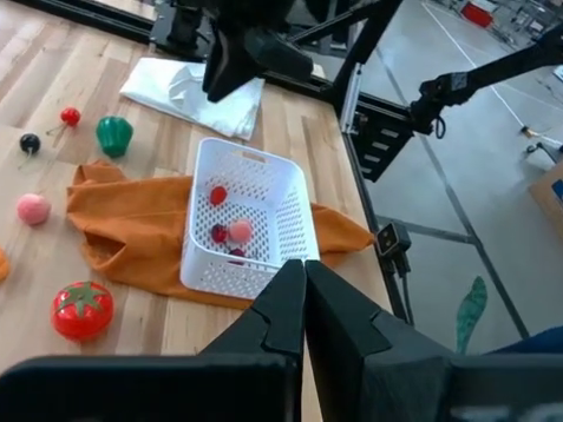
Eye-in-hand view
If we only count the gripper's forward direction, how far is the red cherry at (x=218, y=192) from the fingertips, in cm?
~42.2cm.
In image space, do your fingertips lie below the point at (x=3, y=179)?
Yes.
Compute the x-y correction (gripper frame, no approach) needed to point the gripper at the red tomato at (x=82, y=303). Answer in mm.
188mm to the left, 141mm down.
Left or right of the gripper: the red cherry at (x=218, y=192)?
Left.
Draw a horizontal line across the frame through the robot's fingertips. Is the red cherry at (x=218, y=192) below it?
No.
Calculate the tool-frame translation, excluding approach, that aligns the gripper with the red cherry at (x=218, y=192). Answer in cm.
9.1cm to the left, 10.2cm down.
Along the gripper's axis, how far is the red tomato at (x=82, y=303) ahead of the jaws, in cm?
~20.2cm.
